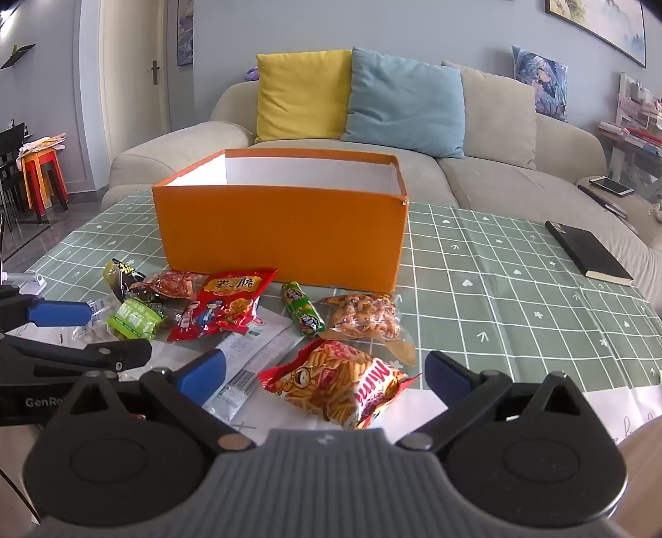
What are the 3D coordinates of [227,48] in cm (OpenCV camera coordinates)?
(-51.0, -118.6, 120.5)

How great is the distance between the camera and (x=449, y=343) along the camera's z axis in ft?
0.93

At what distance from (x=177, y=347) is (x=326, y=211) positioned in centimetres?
19.6

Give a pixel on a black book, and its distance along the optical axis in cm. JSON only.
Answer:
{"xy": [588, 253], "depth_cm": 43.3}

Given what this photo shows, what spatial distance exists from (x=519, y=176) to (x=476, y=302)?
72.2 cm

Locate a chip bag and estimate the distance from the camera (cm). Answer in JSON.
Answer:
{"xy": [344, 383], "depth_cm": 19.3}

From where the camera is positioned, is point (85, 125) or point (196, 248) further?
point (85, 125)

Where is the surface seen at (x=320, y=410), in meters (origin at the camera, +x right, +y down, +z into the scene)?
(-0.005, 0.093, 0.207)

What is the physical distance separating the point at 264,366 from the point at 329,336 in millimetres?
61

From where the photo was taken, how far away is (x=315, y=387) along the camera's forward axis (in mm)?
200

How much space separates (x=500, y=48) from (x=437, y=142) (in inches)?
30.33

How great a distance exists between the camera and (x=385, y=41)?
1.10 m

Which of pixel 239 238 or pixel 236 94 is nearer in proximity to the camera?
pixel 239 238

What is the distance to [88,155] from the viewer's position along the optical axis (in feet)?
5.26

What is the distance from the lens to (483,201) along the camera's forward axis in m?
0.64

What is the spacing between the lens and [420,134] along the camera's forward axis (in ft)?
3.07

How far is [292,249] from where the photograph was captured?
0.33 m

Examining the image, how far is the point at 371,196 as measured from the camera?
0.930ft

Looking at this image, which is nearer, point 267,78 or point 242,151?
point 242,151
